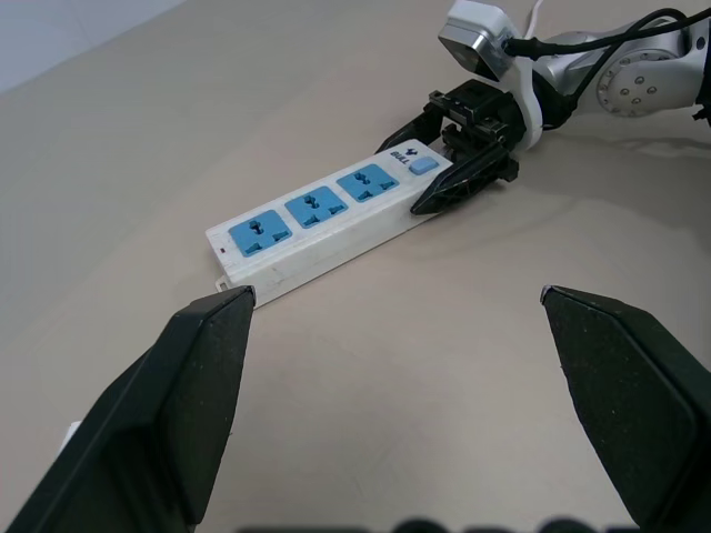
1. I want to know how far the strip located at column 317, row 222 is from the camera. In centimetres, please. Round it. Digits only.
30
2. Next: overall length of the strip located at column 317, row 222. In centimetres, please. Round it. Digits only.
18
